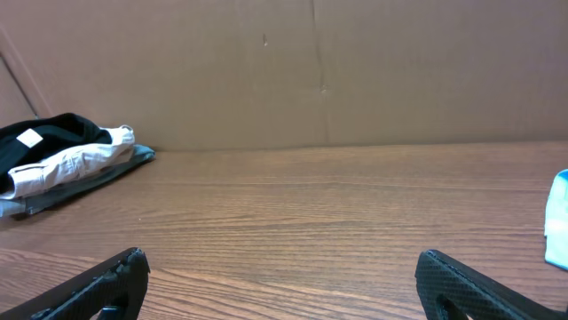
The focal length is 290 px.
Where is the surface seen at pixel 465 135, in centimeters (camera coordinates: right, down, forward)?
(36.0, -4.6, 55.9)

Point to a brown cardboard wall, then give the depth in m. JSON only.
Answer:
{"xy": [310, 61], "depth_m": 0.562}

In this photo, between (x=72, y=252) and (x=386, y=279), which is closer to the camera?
(x=386, y=279)

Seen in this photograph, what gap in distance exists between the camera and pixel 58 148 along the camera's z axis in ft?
1.836

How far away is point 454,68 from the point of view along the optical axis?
507mm

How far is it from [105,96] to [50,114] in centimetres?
24.1

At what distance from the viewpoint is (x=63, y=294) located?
0.062m

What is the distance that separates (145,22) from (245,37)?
0.227m

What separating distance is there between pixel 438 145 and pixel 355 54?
24.5cm

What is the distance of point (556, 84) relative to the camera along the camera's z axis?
48.1 centimetres

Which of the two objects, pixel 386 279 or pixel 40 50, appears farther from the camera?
pixel 40 50

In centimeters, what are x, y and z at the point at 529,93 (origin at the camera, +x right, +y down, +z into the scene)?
(43.3, -11.3, 49.7)

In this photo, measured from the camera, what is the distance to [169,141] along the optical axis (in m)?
0.767

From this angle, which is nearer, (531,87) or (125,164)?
(531,87)

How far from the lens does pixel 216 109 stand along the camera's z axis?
0.672 m

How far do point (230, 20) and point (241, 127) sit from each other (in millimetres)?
229

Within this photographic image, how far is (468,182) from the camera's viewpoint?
441 millimetres

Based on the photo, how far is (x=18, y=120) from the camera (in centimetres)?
85.6
